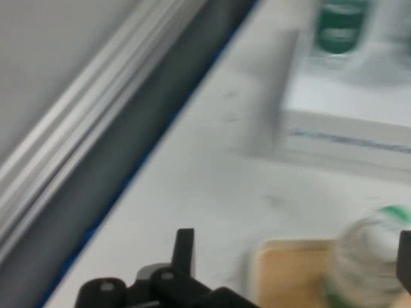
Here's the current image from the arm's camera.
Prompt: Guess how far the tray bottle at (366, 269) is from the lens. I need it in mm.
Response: 293 mm

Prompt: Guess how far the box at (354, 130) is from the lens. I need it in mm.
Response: 451 mm

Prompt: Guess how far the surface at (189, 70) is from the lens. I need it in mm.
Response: 715 mm

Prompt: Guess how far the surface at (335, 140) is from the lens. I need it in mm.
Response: 472 mm

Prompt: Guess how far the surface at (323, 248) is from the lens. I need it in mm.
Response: 442 mm

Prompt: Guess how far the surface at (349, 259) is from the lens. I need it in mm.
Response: 305 mm

